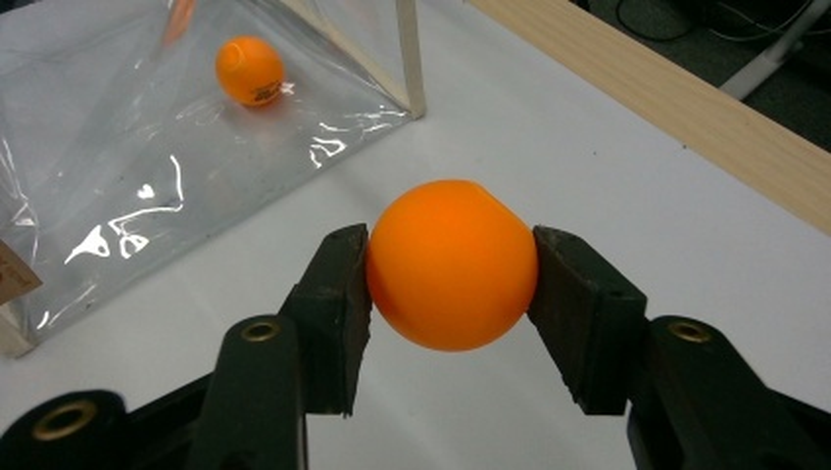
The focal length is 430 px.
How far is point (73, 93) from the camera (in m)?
0.279
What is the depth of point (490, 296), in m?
0.074
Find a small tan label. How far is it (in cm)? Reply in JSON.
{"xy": [24, 281], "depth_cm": 18.3}
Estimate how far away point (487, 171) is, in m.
0.255
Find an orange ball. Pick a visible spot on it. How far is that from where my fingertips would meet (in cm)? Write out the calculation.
Where the fingertips would meet: pixel (448, 259), depth ≈ 11.2 cm
Orange ball: pixel (451, 251), depth ≈ 7.2 cm
Ahead = object depth − fingertip depth = 7.2 − 11.2 = -4.0 cm
Right of the fingertips ≈ -0.3 cm
Down from the fingertips ≈ -0.4 cm
Distance = √(ahead² + right² + down²) = √((-4.0)² + (-0.3)² + (-0.4)²) = 4.0 cm
